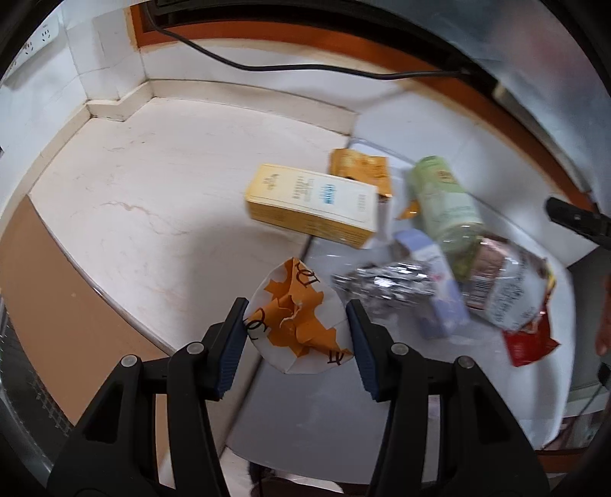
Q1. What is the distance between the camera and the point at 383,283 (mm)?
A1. approximately 161 millimetres

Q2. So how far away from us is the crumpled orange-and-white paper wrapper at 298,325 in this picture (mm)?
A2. approximately 94 millimetres

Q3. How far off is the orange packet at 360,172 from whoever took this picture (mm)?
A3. approximately 242 millimetres

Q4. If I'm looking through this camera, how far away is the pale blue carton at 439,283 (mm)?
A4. approximately 183 millimetres

